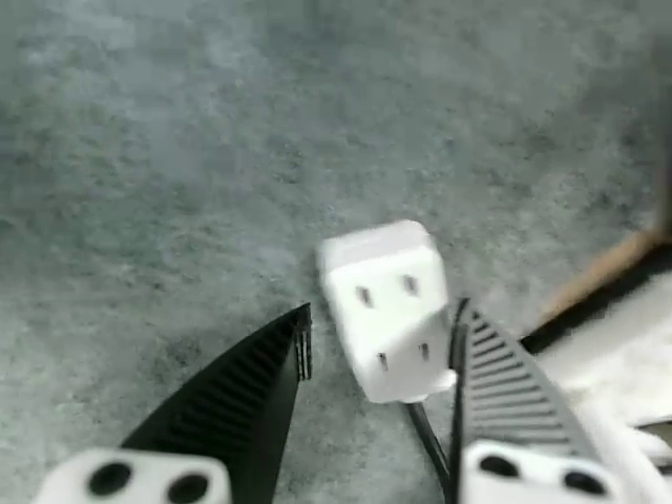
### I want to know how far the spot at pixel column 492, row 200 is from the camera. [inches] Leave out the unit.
5.1

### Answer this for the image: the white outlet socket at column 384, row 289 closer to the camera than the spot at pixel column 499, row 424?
no

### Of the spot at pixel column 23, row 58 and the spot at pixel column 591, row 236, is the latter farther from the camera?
yes

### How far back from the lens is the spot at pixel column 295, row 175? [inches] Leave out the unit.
4.9

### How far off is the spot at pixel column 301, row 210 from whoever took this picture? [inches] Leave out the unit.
5.1

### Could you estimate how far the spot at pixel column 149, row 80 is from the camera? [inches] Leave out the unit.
4.4

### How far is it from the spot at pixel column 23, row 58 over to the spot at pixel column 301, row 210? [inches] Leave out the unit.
2.9

